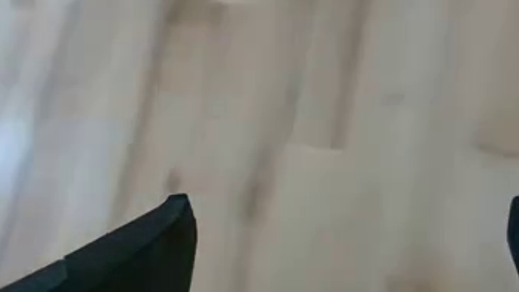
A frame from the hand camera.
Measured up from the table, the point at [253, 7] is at 0.0 cm.
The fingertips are 24.2 cm off the table.
